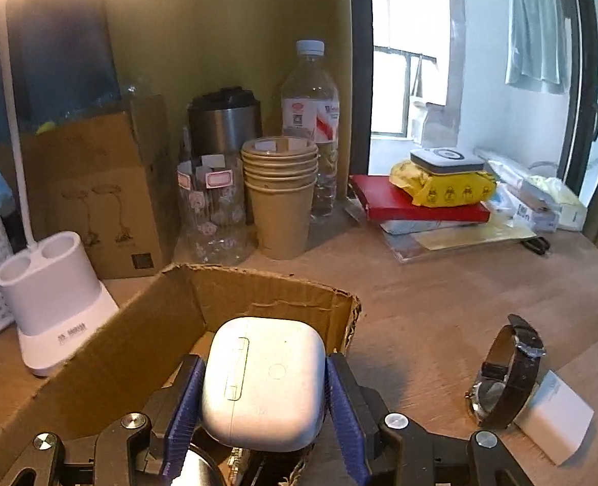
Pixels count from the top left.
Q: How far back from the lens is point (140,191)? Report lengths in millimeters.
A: approximately 256 millimeters
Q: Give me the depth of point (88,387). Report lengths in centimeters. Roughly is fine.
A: approximately 13 centimeters
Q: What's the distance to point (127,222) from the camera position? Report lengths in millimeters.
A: approximately 267 millimeters
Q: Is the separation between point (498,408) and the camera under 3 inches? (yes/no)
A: no
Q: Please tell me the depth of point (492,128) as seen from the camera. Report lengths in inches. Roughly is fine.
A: approximately 79 inches
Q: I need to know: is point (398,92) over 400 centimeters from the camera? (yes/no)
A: no
